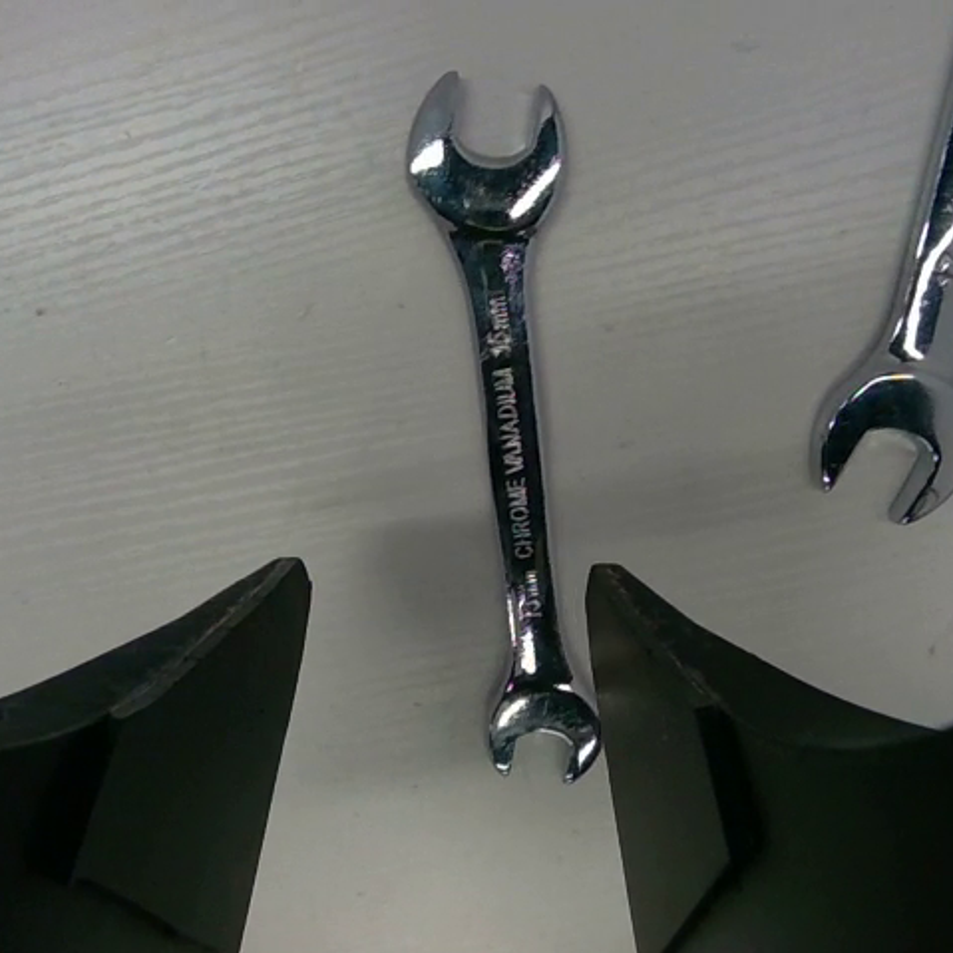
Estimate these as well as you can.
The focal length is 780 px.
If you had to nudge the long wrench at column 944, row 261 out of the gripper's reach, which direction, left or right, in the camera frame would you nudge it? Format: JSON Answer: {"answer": "right"}
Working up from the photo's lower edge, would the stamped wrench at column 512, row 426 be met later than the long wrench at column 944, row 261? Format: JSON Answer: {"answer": "no"}
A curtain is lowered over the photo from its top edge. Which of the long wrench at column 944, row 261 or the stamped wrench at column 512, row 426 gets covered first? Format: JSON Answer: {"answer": "the long wrench"}
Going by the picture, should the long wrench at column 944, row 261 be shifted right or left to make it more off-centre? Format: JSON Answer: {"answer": "right"}
